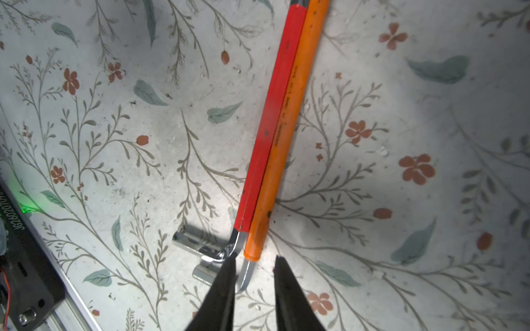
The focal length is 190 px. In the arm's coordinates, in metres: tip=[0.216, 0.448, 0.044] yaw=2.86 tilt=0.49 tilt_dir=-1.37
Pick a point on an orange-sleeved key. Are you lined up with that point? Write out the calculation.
Orange-sleeved key: pixel (288, 120)
Spot straight below the gripper: (262, 245)
Gap right in the picture ≈ 0.016 m
Gap up in the picture ≈ 0.072 m
Picture right, in the arm's axes = (cos(yaw), sin(yaw)) = (cos(2.86), sin(2.86)) = (-0.961, 0.278)
Picture up, in the arm's axes = (-sin(yaw), cos(yaw)) = (-0.278, -0.961)
Move = gap right × picture right + gap up × picture up = 0.016 × (-0.961, 0.278) + 0.072 × (-0.278, -0.961) = (-0.035, -0.065) m
Goal = tip + move = (0.216, 0.448) + (-0.035, -0.065) = (0.181, 0.383) m
Length of the move = √((-0.035)² + (-0.065)²) = 0.074 m
Lined up (within 0.02 m)? 0.074 ≥ 0.02, so no
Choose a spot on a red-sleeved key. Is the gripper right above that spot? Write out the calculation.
Red-sleeved key: pixel (268, 120)
Spot straight below the gripper: (262, 245)
Gap right in the picture ≈ 0.004 m
Gap up in the picture ≈ 0.073 m
Picture right, in the arm's axes = (cos(yaw), sin(yaw)) = (cos(2.86), sin(2.86)) = (-0.961, 0.278)
Picture up, in the arm's axes = (-sin(yaw), cos(yaw)) = (-0.278, -0.961)
Move = gap right × picture right + gap up × picture up = 0.004 × (-0.961, 0.278) + 0.073 × (-0.278, -0.961) = (-0.024, -0.069) m
Goal = tip + move = (0.216, 0.448) + (-0.024, -0.069) = (0.192, 0.379) m
Length of the move = √((-0.024)² + (-0.069)²) = 0.073 m
Lined up (within 0.02 m)? 0.073 ≥ 0.02, so no
